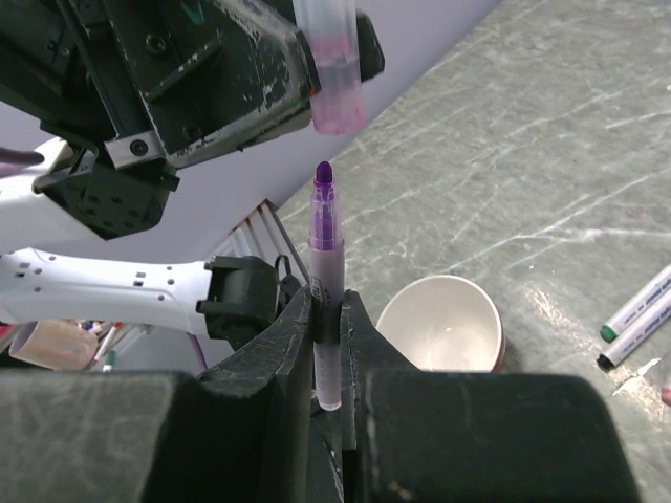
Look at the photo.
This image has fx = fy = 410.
- What's the distance to the spot at pixel x=267, y=147 from the camera position?
- around 666 mm
- Determine whether the spot at pixel x=49, y=211 or the spot at pixel x=438, y=175 is closer to the camera.
- the spot at pixel x=49, y=211
- Tell which is farther away: the spot at pixel x=202, y=205 or the spot at pixel x=449, y=328.
- the spot at pixel x=202, y=205
